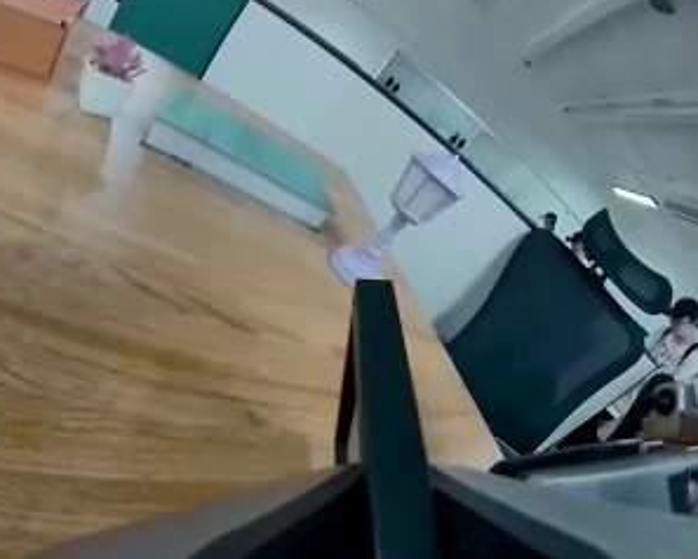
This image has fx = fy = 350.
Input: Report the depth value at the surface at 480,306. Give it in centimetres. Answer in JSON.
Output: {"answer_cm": 100.0}
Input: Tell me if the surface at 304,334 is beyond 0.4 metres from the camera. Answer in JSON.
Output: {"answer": false}
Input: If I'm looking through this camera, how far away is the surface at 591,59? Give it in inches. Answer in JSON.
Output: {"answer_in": 134.4}
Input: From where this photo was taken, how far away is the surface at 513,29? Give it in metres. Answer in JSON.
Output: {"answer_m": 4.094}
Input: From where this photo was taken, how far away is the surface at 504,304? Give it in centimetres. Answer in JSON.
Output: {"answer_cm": 90.9}
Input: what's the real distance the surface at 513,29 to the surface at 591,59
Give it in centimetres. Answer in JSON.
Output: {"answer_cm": 125.6}
